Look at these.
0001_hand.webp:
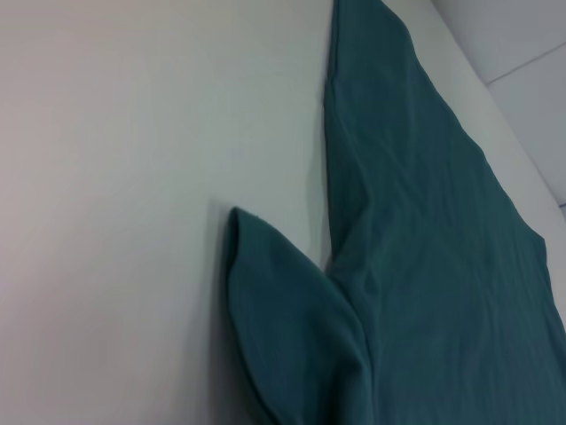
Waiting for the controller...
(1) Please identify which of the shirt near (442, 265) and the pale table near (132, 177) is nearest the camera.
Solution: The pale table.
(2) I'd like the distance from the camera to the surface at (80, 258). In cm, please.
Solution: ~17.7cm.
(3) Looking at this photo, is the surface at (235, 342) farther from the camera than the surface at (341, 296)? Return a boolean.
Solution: False
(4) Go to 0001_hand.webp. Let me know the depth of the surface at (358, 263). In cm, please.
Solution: ~30.2cm.
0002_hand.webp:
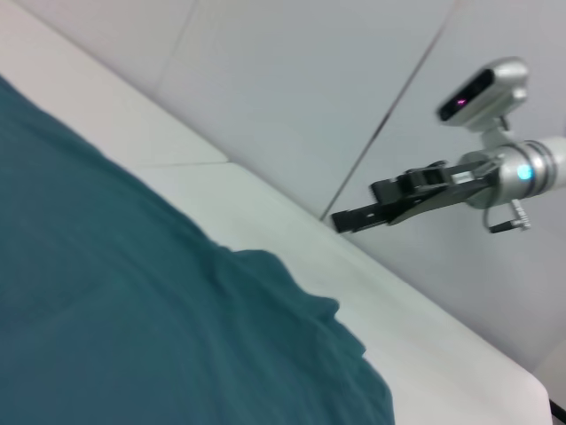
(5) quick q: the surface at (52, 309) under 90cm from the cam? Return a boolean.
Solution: True
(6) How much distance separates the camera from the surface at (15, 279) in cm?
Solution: ~37.9cm.
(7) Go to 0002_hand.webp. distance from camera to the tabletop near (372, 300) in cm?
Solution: ~70.2cm.
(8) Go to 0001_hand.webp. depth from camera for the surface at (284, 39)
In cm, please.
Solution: ~37.5cm.
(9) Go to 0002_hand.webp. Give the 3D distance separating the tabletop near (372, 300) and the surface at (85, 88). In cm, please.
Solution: ~52.7cm.
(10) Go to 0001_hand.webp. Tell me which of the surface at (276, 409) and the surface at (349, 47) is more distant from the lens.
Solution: The surface at (349, 47).
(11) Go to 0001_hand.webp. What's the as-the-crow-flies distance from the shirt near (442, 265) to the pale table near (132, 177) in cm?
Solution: ~31.3cm.
